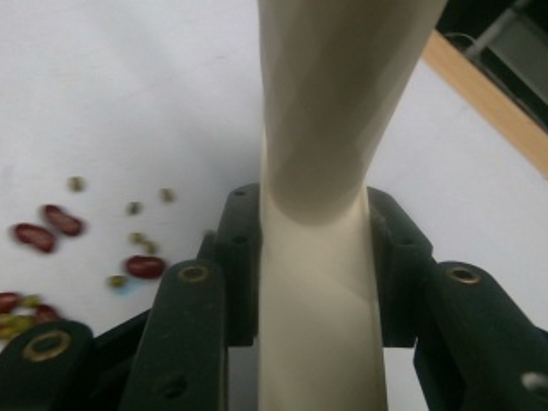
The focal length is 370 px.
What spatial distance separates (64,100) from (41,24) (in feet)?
0.154

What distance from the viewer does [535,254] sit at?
0.232m

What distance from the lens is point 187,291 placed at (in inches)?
2.68

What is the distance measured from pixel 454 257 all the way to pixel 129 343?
0.187m

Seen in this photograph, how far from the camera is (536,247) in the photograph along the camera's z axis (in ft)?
0.771

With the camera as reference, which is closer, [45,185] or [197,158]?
[45,185]

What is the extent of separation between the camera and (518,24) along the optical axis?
50.32 inches

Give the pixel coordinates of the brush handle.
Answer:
(326, 172)

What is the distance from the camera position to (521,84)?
4.593 feet

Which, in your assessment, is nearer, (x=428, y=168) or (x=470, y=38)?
(x=428, y=168)

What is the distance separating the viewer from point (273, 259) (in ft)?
0.293

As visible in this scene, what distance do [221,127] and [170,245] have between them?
6.9 centimetres

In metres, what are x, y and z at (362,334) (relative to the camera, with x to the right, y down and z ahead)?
(0.019, 0.027, 0.078)

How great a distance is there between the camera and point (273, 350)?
0.077m

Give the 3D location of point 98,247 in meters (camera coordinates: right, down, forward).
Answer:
(-0.067, 0.016, 0.141)

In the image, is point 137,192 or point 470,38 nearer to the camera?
point 137,192

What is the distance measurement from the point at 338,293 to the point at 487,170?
21.9 centimetres

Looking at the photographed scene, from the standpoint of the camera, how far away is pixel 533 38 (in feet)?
4.169
